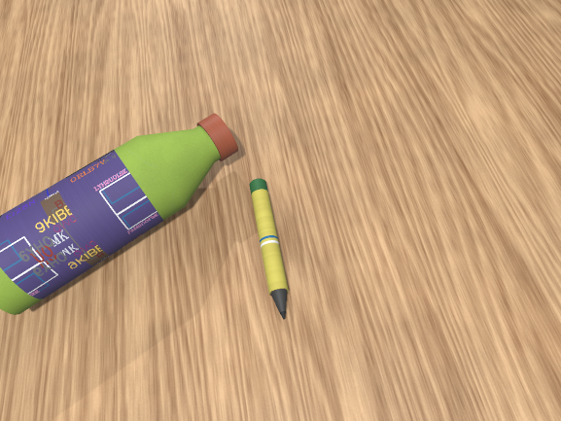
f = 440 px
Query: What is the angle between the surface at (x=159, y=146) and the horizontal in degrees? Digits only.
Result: 24
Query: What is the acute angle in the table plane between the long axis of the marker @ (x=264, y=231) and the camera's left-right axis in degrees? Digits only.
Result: 79
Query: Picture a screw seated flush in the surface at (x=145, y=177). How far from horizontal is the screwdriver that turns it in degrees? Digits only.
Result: 54
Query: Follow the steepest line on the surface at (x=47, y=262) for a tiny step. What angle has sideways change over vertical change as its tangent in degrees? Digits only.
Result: 30
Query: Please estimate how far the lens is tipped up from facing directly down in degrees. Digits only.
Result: 31
